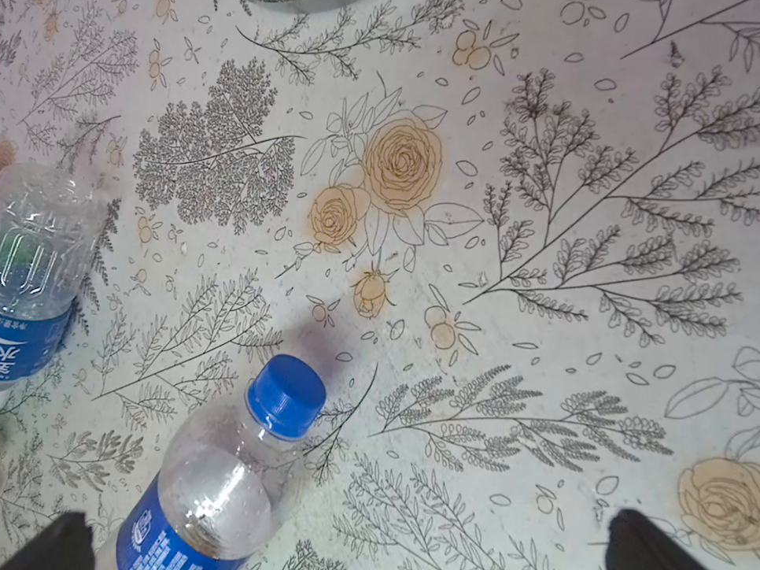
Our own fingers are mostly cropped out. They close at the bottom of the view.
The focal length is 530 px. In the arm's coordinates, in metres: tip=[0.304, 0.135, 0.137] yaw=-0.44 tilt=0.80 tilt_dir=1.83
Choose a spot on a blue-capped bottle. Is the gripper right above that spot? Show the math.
Blue-capped bottle: at (219, 496)
Going straight down, the gripper lands at: (531, 420)
Offset right in the image: about -0.113 m
Offset up in the image: about -0.031 m
Image right, in the arm's axes = (cos(yaw), sin(yaw)) = (cos(-0.44), sin(-0.44)) = (0.905, -0.426)
Image up, in the arm's axes = (-sin(yaw), cos(yaw)) = (0.426, 0.905)
Move = offset right * image right + offset up * image up = -0.113 * (0.905, -0.426) + (-0.031) * (0.426, 0.905) = (-0.115, 0.020) m
New position = tip + move = (0.304, 0.135) + (-0.115, 0.020) = (0.189, 0.155) m
Length of the move = sqrt((-0.115)^2 + 0.020^2) = 0.117 m
Lined up (within 0.02 m)? 0.117 >= 0.02, so no
